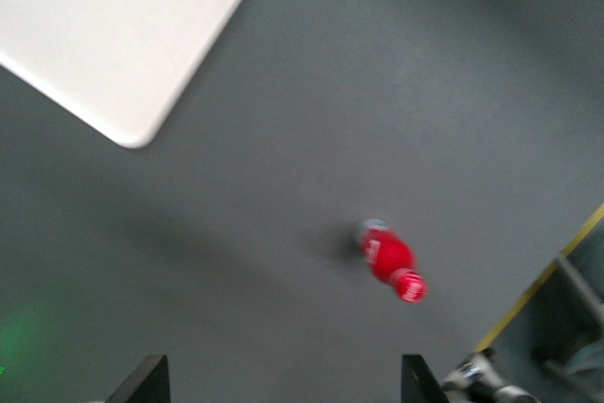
Q1. You're trying to reach the bottle seen at (391, 262). Move left or right?
A1. right

Q2. In this picture, how far from the camera is the bottle seen at (391, 262)? A rough figure will do.
A2. 16 inches

